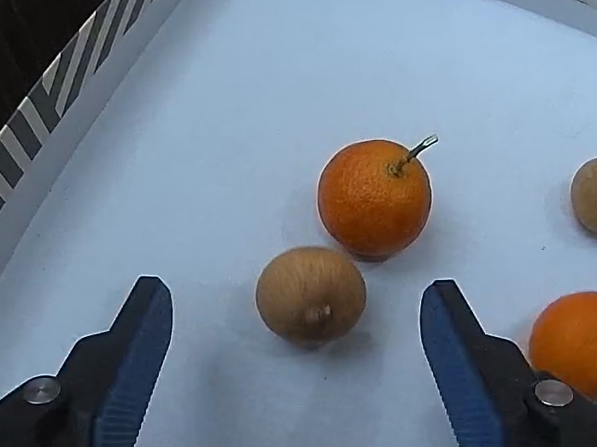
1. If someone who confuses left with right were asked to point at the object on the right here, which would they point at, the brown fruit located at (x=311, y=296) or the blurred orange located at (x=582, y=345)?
the brown fruit
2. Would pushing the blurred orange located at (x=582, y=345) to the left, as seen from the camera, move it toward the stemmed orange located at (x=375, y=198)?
yes
